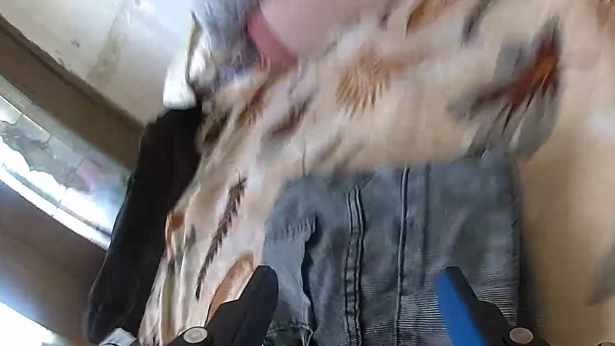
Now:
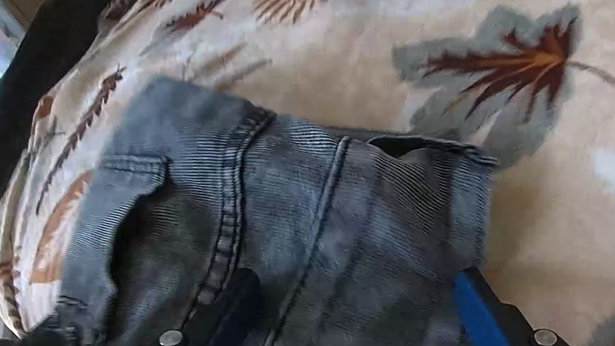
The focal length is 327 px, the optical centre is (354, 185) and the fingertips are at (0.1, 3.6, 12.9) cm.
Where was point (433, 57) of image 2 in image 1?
[472, 104]
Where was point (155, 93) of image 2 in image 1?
[294, 185]
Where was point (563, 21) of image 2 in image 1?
[549, 33]
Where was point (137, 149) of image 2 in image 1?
[293, 220]
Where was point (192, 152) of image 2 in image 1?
[331, 209]
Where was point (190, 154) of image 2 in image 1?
[329, 210]
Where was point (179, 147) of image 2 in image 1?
[322, 209]
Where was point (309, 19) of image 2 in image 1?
[383, 104]
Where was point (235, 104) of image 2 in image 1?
[352, 175]
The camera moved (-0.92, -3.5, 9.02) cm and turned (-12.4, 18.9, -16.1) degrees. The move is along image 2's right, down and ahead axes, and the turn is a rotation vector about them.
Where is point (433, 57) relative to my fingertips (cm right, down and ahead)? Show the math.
Same point in image 1: (472, 104)
Lens distortion: too large to triangulate
Estimated depth ≈ 19.5 cm
Right of the camera ≈ 5.1 cm
Down from the camera ≈ -8.2 cm
Offset = (right, down, depth) - fingertips = (5.1, -8.2, 19.5) - (0.1, 3.6, 12.9) = (5.0, -11.8, 6.6) cm
Between the fingers? no
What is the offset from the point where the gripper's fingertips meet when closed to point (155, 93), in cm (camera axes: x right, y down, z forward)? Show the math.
Same point in image 1: (294, 185)
Lens distortion: too large to triangulate
Estimated depth ≈ 16.7 cm
Right of the camera ≈ -12.2 cm
Down from the camera ≈ -5.6 cm
Offset = (right, down, depth) - fingertips = (-12.2, -5.6, 16.7) - (0.1, 3.6, 12.9) = (-12.3, -9.2, 3.8) cm
Between the fingers? no
